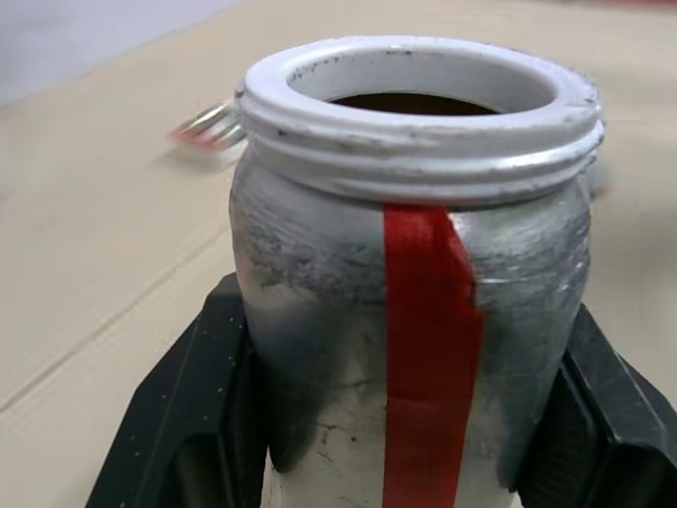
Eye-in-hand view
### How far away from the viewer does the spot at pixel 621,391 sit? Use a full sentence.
The z-distance from the camera to the spot at pixel 621,391 is 62mm.

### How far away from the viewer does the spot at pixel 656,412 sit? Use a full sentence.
The z-distance from the camera to the spot at pixel 656,412 is 60mm.

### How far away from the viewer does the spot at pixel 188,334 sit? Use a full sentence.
The z-distance from the camera to the spot at pixel 188,334 is 70mm.

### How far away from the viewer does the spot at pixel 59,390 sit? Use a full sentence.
The z-distance from the camera to the spot at pixel 59,390 is 299mm.

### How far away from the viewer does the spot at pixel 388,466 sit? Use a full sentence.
The z-distance from the camera to the spot at pixel 388,466 is 65mm.

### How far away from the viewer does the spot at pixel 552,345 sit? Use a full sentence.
The z-distance from the camera to the spot at pixel 552,345 is 61mm.

